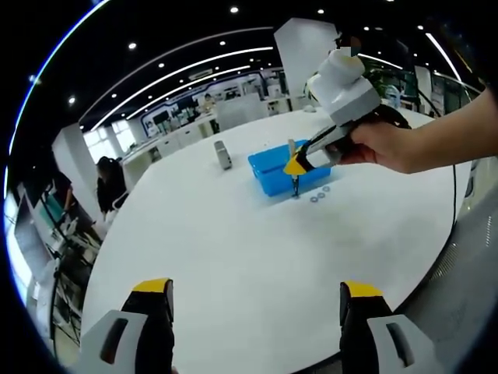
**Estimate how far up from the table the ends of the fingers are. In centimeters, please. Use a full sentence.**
The tool tip's height over the table is 8.8 centimetres.

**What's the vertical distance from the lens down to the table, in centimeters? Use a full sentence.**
The lens's height over the table is 20.3 centimetres.

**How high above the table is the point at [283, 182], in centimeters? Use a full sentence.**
Measured up from the table, the point at [283, 182] is at 2.5 centimetres.

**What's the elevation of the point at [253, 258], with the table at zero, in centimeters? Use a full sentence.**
Measured up from the table, the point at [253, 258] is at 0.0 centimetres.

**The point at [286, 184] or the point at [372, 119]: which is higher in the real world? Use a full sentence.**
The one that's higher is the point at [372, 119].

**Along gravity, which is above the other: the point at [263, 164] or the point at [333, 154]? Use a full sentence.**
The one that's higher is the point at [333, 154].

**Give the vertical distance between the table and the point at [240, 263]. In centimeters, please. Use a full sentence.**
Measured up from the table, the point at [240, 263] is at 0.0 centimetres.

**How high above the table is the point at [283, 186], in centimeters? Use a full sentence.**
Relative to the table, the height of the point at [283, 186] is 1.7 centimetres.

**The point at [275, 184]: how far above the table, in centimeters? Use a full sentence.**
The point at [275, 184] is 2.7 centimetres above the table.

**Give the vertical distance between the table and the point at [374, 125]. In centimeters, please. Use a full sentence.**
Measured up from the table, the point at [374, 125] is at 15.4 centimetres.

